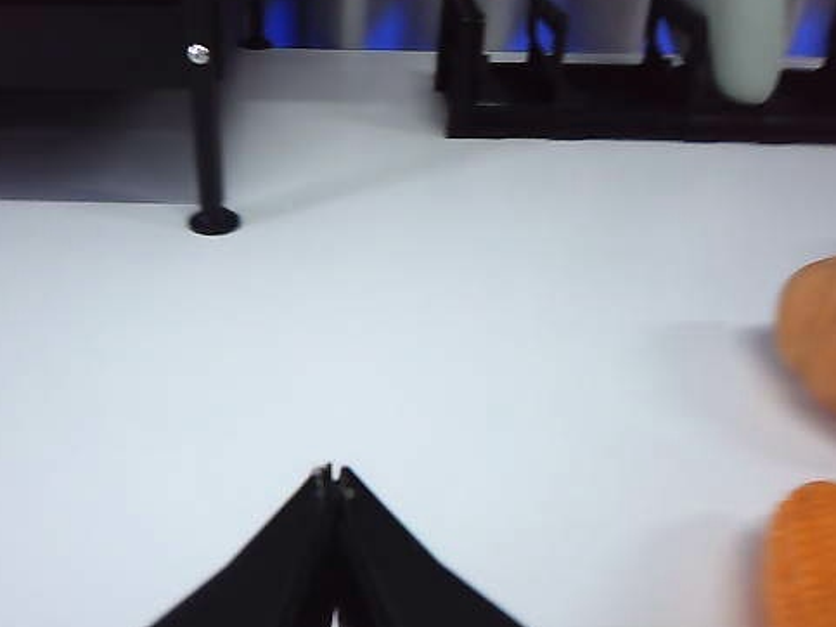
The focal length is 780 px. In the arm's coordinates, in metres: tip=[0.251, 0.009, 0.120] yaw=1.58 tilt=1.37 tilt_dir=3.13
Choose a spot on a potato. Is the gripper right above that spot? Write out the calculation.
Potato: at (831, 335)
Going straight down, the gripper lands: below the picture
Gap right in the picture ≈ 0.183 m
Gap up in the picture ≈ 0.143 m
Picture right, in the arm's axes = (cos(yaw), sin(yaw)) = (cos(1.58), sin(1.58)) = (-0.009, 1.000)
Picture up, in the arm's axes = (-sin(yaw), cos(yaw)) = (-1.000, -0.009)
Move = gap right × picture right + gap up × picture up = 0.183 × (-0.009, 1.000) + 0.143 × (-1.000, -0.009) = (-0.145, 0.182) m
New position = tip + move = (0.251, 0.009) + (-0.145, 0.182) = (0.106, 0.191) m
Length of the move = √((-0.145)² + 0.182²) = 0.233 m
Lined up (within 0.02 m)? 0.233 ≥ 0.02, so no
